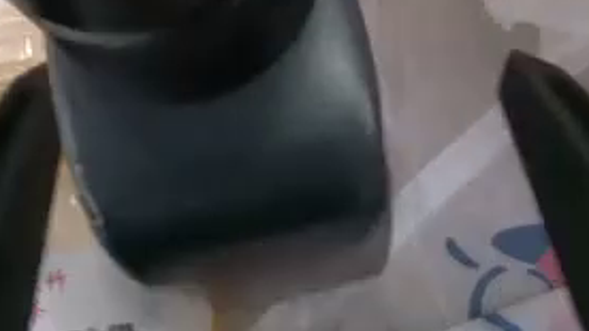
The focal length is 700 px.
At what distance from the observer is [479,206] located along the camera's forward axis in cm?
17.0

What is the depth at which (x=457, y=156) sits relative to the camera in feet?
0.569

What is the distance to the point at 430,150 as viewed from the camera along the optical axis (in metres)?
0.175

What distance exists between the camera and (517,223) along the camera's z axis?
0.548 feet

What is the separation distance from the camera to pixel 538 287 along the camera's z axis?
0.163 metres

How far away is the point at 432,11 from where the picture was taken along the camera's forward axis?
18.0cm

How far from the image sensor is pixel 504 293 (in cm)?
16.3
